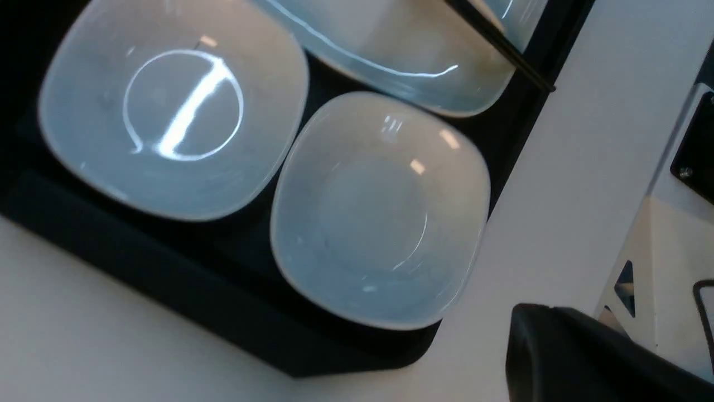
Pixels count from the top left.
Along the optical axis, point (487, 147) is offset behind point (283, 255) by 7.1 cm.
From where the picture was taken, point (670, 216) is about 39.1 cm away.
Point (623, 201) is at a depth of 37.8 cm.
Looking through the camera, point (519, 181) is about 35.3 cm away.
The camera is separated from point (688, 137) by 39.6 cm.
